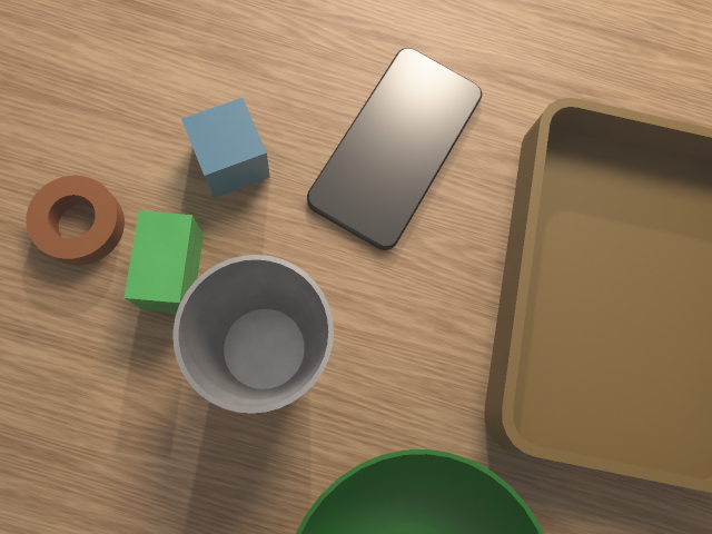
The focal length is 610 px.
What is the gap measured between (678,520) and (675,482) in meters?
0.055

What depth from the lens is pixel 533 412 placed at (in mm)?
438

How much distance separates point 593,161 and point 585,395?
18.6cm

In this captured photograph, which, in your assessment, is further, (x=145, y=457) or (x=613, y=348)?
(x=613, y=348)

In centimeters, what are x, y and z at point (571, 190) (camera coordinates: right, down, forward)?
(17.0, -6.0, 48.1)

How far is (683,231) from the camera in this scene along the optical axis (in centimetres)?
48.1

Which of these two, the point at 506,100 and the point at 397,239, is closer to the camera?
the point at 397,239

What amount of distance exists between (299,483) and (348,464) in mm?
36

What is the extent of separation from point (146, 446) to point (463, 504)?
21.8cm

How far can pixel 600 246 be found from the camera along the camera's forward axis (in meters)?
0.472

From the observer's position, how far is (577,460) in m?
0.396

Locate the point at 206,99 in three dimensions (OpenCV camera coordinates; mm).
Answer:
(-117, -131, 477)

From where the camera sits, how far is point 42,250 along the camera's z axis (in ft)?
1.376

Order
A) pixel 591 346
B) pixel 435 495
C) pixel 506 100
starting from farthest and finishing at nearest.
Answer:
pixel 506 100, pixel 591 346, pixel 435 495

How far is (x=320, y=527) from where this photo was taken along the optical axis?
1.272 ft

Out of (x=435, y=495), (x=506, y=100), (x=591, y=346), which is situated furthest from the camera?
(x=506, y=100)

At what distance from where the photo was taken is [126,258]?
0.442 metres

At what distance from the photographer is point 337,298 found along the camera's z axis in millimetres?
448

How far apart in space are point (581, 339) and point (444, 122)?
0.197 m

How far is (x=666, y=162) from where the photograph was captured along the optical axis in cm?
49.4

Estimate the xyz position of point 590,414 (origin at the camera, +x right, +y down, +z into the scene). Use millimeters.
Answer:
(170, 107, 441)

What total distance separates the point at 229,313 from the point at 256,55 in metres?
0.216
